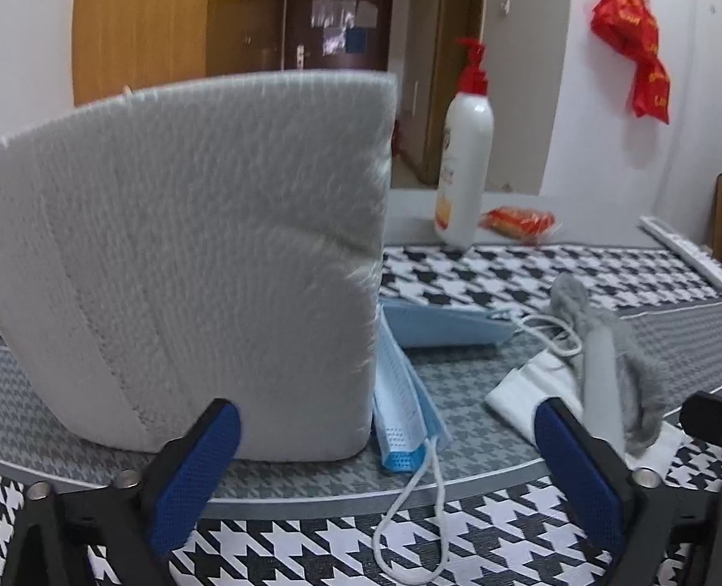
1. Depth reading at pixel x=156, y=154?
78 mm
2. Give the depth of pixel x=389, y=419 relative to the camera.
159 mm
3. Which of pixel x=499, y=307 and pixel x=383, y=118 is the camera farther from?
pixel x=499, y=307
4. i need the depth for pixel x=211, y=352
118 mm
